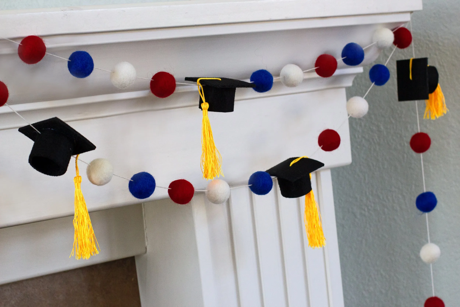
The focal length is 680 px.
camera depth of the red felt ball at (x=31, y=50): 22.2 in
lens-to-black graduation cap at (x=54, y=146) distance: 22.5 in
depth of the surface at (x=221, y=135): 28.3 in
